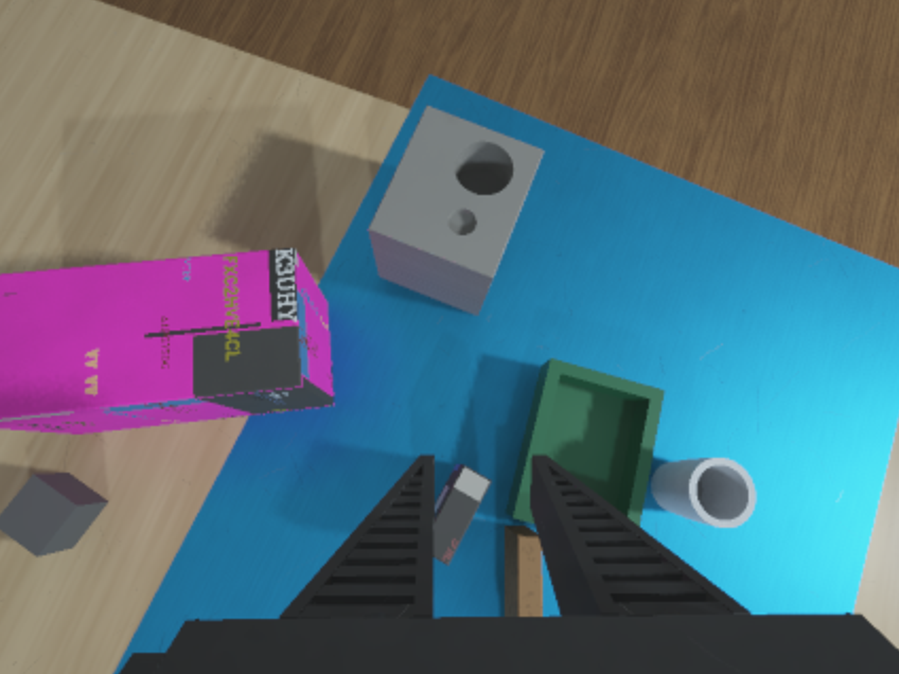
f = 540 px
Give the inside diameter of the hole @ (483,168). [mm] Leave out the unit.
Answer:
29
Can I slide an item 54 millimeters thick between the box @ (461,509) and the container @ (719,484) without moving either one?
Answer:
yes
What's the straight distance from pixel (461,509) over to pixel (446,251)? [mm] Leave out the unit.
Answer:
117
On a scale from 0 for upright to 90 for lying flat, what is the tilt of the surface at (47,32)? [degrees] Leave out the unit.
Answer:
90
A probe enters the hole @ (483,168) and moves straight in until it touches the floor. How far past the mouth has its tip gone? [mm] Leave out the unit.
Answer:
27
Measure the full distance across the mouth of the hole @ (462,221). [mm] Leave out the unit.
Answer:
14
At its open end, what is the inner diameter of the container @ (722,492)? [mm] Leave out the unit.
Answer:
25
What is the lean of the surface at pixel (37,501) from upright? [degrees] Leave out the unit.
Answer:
90
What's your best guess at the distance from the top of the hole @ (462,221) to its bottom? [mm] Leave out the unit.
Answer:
4
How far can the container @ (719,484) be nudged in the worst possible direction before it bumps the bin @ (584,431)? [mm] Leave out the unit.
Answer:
10
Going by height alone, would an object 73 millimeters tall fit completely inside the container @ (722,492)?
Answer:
no
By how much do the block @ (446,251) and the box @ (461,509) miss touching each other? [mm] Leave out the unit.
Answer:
85
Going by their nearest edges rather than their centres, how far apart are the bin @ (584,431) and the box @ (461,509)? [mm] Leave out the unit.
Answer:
18
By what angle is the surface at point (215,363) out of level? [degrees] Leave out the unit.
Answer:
0
